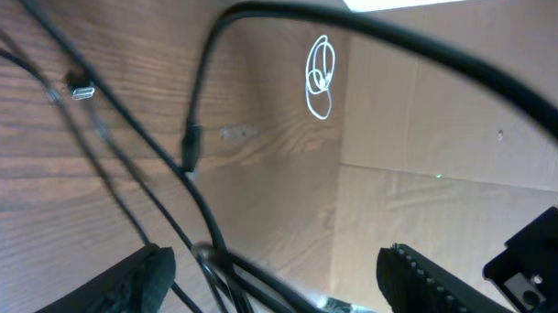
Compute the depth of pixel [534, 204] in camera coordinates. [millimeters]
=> That's 651 mm.
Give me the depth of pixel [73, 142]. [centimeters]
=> 21.0 cm.
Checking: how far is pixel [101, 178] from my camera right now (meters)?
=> Close to 0.232 m.
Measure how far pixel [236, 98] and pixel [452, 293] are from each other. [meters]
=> About 0.342 m apart.
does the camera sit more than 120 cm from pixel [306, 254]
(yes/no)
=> No.
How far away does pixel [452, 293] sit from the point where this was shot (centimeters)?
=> I'd say 6.6 cm.
